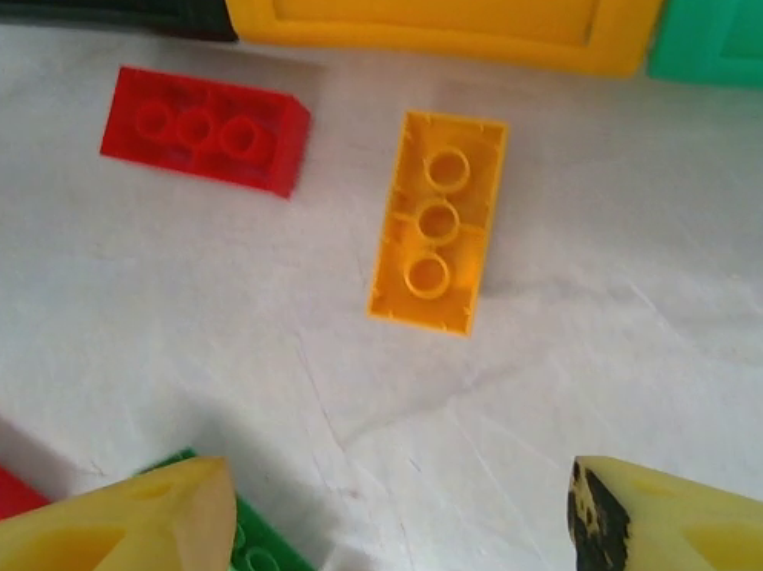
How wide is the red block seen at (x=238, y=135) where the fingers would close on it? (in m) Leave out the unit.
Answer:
0.031
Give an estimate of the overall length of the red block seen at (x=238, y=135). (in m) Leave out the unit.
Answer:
0.066
